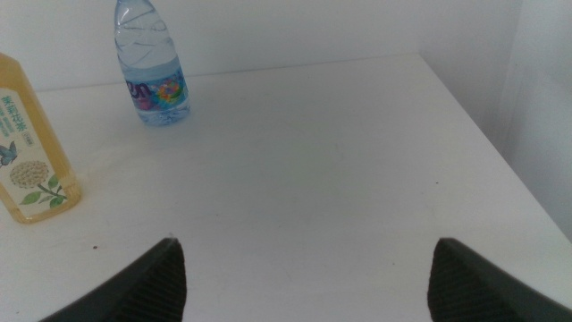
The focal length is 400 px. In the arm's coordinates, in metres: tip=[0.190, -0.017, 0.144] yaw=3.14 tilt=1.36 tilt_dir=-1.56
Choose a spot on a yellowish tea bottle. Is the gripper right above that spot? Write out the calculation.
Yellowish tea bottle: at (26, 153)
Where the gripper would land: below the picture
Gap right in the picture ≈ -0.228 m
Gap up in the picture ≈ 0.205 m
Picture right, in the arm's axes = (cos(yaw), sin(yaw)) = (cos(3.14), sin(3.14)) = (-1.000, 0.002)
Picture up, in the arm's axes = (-sin(yaw), cos(yaw)) = (-0.002, -1.000)
Move = gap right × picture right + gap up × picture up = -0.228 × (-1.000, 0.002) + 0.205 × (-0.002, -1.000) = (0.228, -0.205) m
New position = tip + move = (0.190, -0.017) + (0.228, -0.205) = (0.418, -0.222) m
Distance to move = √(0.228² + (-0.205)²) = 0.307 m
Lined up (within 0.02 m)? 0.307 ≥ 0.02, so no
